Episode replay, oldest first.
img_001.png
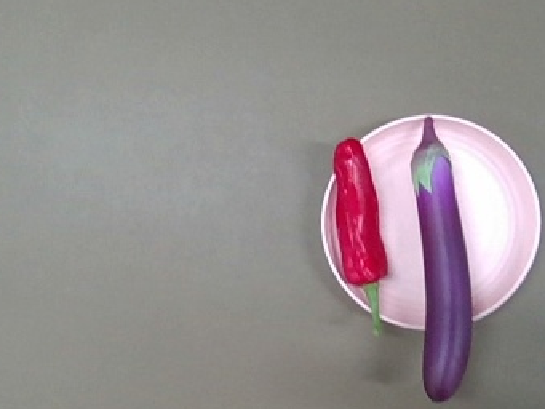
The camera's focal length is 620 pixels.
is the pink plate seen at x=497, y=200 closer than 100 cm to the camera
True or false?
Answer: true
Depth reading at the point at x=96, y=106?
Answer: 64.2 cm
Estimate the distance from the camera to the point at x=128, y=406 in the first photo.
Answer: 62.1 cm
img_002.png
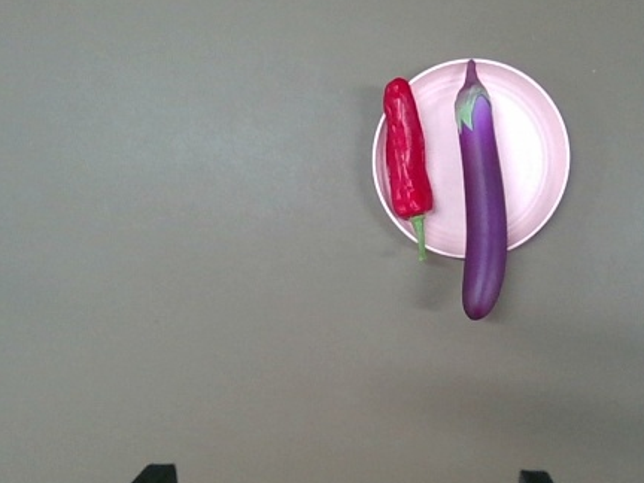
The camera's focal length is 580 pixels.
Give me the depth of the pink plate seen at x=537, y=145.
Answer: 58.1 cm
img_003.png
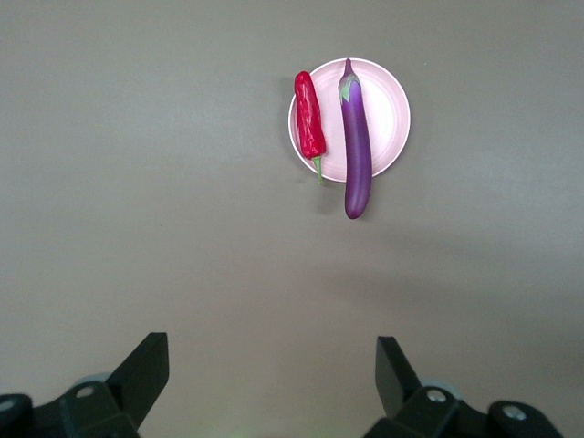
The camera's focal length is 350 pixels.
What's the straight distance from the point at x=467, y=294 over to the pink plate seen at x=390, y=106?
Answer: 35.9 cm
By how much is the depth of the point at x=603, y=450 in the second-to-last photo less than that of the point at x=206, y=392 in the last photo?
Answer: 10.1 cm
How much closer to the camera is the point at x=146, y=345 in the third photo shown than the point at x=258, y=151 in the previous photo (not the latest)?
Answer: 49.9 cm
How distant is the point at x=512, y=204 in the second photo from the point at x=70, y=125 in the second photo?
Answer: 47.9 cm
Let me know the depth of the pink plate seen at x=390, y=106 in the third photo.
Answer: 58.5 cm
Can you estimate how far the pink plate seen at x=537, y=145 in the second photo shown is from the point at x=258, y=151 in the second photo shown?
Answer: 29.2 cm
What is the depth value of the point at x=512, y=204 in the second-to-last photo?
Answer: 58.6 cm
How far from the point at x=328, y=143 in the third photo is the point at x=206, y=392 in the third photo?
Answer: 52.7 cm
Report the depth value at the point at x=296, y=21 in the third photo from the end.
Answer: 62.7 cm
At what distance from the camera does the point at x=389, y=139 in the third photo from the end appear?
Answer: 59.4 cm
